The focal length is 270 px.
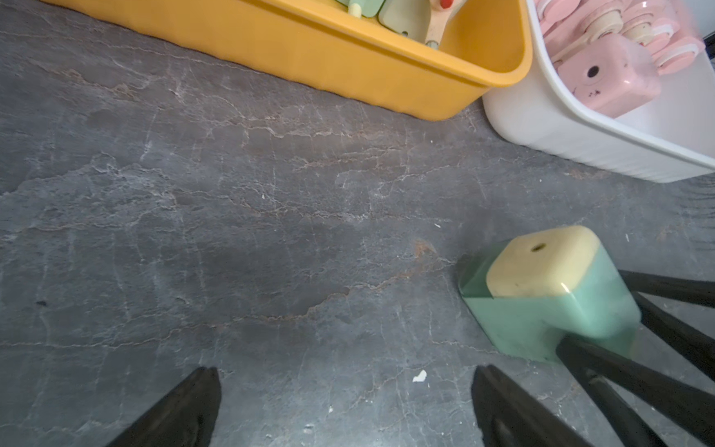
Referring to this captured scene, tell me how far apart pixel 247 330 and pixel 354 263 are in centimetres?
7.6

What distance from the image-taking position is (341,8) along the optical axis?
0.752 ft

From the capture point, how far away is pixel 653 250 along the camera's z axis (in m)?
0.35

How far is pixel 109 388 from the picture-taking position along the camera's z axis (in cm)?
12.2

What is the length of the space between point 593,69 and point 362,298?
0.948 feet

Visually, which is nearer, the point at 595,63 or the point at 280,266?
the point at 280,266

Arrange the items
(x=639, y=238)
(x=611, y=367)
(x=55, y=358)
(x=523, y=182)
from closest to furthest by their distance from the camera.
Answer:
(x=55, y=358) < (x=611, y=367) < (x=523, y=182) < (x=639, y=238)

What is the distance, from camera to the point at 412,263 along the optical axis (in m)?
0.21

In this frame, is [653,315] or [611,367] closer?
[611,367]

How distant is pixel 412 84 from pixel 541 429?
0.18 meters

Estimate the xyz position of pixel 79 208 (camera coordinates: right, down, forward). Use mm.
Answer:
(-142, -7, 132)

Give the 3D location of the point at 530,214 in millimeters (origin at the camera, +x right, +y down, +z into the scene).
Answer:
(169, -8, 276)

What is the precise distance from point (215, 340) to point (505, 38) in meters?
0.28

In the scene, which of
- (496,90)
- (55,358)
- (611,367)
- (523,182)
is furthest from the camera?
(523,182)

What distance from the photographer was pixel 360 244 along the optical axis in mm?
193

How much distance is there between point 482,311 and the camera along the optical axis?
0.666 feet

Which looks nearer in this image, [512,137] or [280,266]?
[280,266]

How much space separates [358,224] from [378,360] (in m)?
0.09

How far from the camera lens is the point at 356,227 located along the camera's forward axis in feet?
0.64

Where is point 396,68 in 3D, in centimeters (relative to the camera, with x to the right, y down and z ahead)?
(2.3, -9.0, 17.0)

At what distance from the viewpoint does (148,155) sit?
5.93 inches

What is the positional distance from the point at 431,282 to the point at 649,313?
0.13 m

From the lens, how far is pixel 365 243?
195 mm
